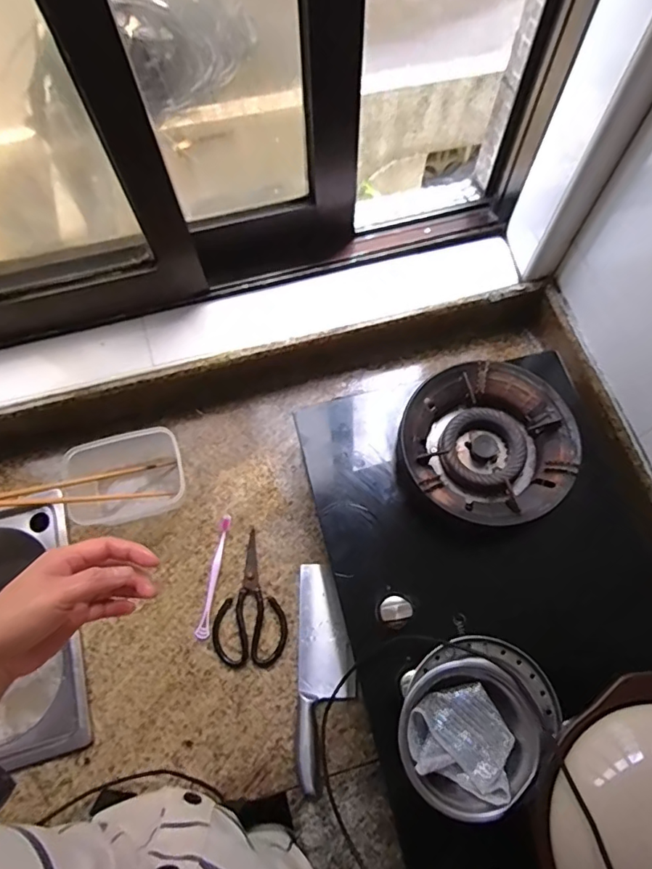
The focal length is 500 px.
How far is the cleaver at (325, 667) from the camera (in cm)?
67.6
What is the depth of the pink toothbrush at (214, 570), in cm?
71.9
